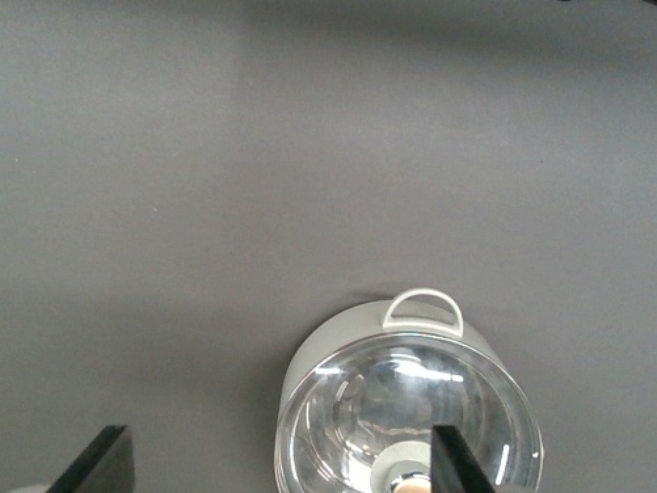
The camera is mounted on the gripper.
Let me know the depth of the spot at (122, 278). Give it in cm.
57cm
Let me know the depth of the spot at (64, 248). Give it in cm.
56cm
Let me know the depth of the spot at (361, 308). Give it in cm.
53cm
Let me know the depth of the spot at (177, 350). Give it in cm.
58cm
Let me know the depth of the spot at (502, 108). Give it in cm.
55cm
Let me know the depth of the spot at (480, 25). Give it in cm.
54cm
